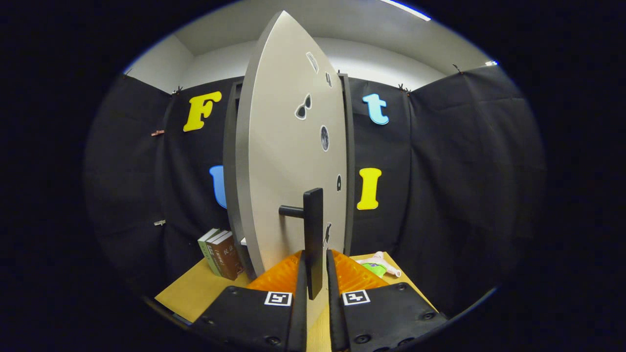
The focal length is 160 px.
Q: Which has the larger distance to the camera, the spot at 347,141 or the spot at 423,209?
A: The spot at 423,209
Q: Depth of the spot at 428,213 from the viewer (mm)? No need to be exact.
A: About 1021 millimetres
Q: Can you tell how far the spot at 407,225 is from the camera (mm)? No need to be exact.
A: About 1205 millimetres
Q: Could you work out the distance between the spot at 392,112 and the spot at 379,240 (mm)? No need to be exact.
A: About 1298 millimetres
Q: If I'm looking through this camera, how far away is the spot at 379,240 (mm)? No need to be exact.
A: About 1295 millimetres
